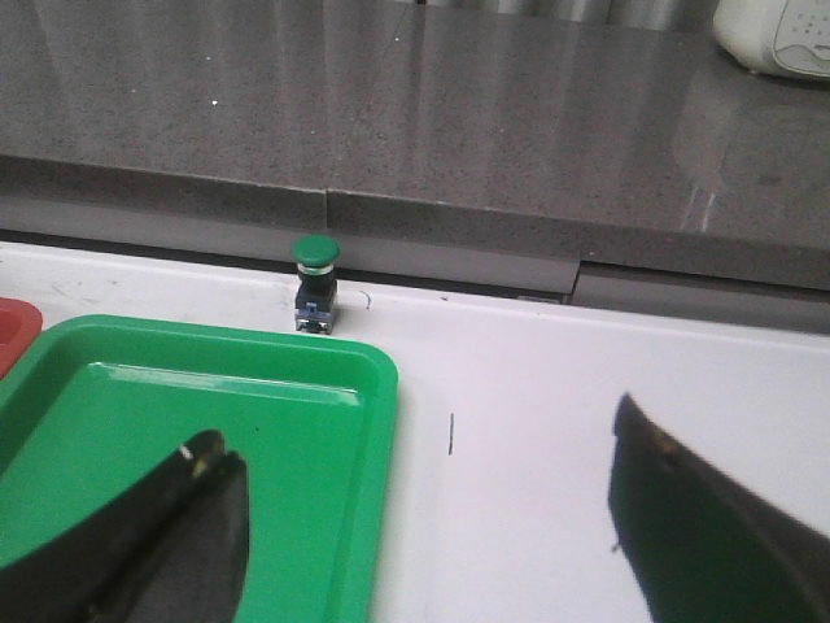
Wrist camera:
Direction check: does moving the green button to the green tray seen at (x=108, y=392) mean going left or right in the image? left
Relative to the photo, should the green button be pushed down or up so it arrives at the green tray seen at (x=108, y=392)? down
